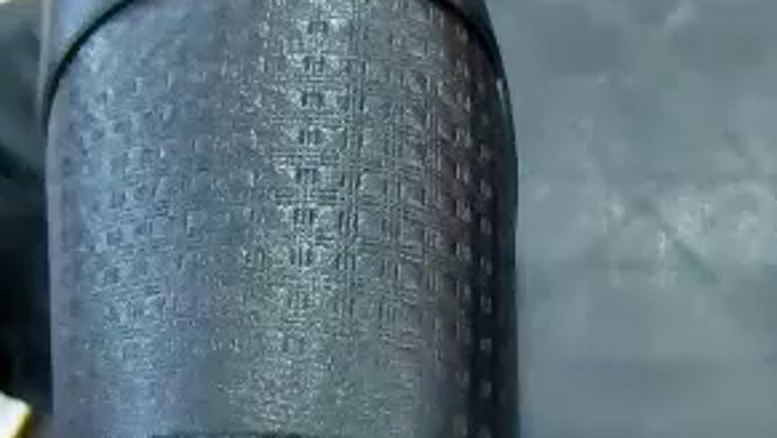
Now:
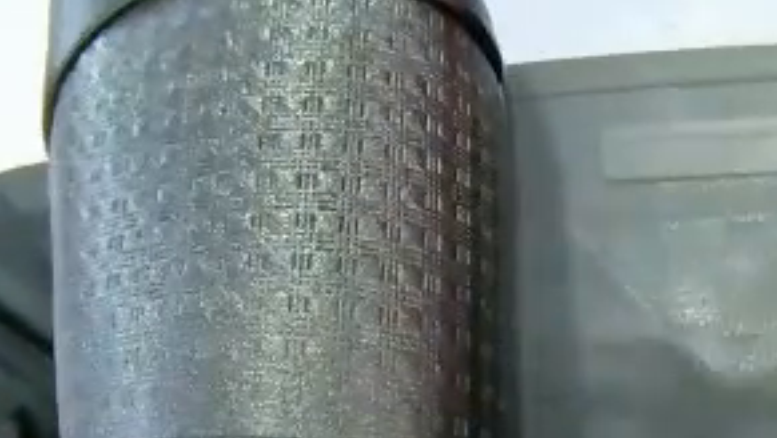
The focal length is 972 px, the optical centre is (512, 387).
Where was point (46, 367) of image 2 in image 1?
out of view
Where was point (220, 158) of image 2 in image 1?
moved
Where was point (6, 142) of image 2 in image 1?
out of view
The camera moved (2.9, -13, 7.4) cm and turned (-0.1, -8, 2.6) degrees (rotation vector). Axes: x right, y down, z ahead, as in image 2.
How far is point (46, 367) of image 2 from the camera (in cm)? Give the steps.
Match in image 1: out of view, so can't triangulate
Estimated depth ≈ 67.5 cm
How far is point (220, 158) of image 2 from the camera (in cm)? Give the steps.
Match in image 1: it moved, so can't triangulate
Estimated depth ≈ 11.2 cm
